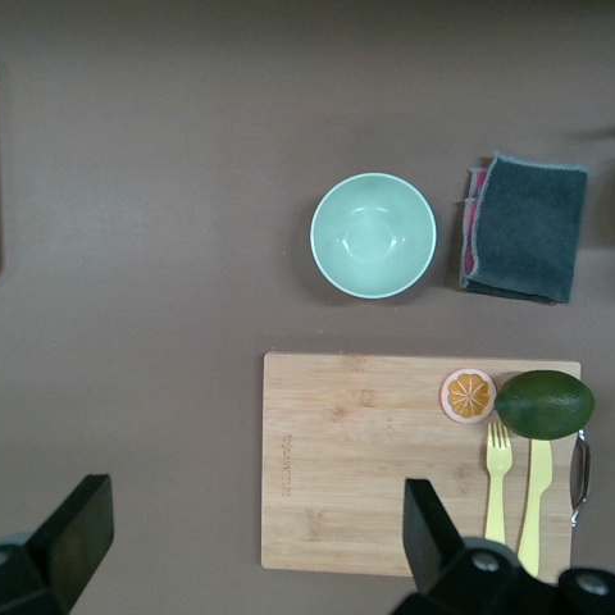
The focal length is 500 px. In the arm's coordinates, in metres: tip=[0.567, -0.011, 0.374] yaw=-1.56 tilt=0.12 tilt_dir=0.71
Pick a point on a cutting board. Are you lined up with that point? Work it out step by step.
Cutting board: at (356, 423)
Spot straight below the gripper: (308, 357)
Gap right in the image ~ 0.050 m
Gap up in the image ~ -0.071 m
Image right, in the arm's axes = (cos(yaw), sin(yaw)) = (cos(-1.56), sin(-1.56)) = (0.011, -1.000)
Image up, in the arm's axes = (-sin(yaw), cos(yaw)) = (1.000, 0.011)
Move = gap right * image right + gap up * image up = 0.050 * (0.011, -1.000) + (-0.071) * (1.000, 0.011) = (-0.070, -0.051) m
Target = tip + move = (0.567, -0.011) + (-0.070, -0.051) = (0.497, -0.062) m
Length of the move = sqrt((-0.070)**2 + (-0.051)**2) = 0.087 m
Lined up (within 0.02 m)? 0.087 >= 0.02, so no
